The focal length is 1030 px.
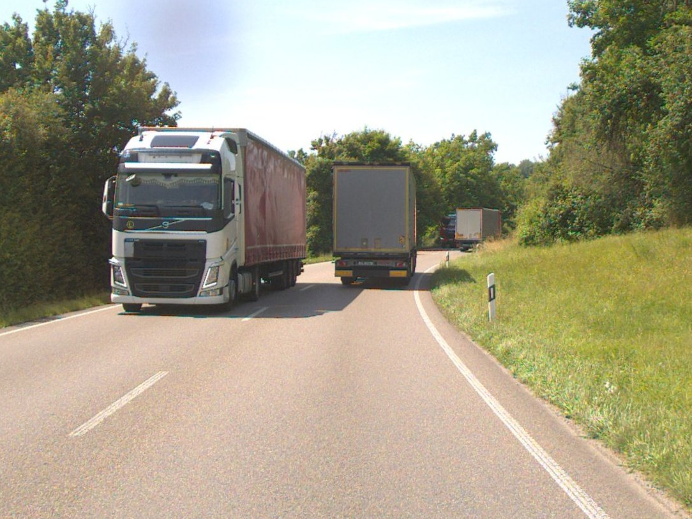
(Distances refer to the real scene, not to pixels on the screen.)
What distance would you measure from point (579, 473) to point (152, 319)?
47.6 ft

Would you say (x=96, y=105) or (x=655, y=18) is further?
(x=655, y=18)

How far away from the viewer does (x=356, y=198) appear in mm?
33072

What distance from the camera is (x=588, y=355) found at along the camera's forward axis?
13.1m

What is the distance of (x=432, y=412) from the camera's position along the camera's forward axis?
9.63m

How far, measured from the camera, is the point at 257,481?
6700 mm

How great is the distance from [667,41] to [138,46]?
59.2 ft

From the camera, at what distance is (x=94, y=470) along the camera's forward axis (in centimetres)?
708

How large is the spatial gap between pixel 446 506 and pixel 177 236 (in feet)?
56.4

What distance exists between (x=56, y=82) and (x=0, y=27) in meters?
2.53

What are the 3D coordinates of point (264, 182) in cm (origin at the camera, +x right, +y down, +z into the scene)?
(-214, -193, 2725)

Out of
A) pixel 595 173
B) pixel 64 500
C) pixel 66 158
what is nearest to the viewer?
pixel 64 500

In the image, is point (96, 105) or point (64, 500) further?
point (96, 105)

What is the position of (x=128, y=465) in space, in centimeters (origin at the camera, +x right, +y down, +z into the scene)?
(-150, 136, 718)

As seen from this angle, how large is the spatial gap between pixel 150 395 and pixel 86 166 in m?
22.3

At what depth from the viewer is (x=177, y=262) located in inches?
891

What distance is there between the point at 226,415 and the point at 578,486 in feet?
12.1

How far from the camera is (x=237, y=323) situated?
1960 cm

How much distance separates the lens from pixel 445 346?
15730mm

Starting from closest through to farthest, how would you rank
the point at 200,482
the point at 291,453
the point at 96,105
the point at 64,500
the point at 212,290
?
the point at 64,500 < the point at 200,482 < the point at 291,453 < the point at 212,290 < the point at 96,105

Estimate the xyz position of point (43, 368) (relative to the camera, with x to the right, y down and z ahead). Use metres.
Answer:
(-3.67, 1.27, 12.63)

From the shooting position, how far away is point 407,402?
1020cm

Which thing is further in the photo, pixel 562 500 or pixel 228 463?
pixel 228 463
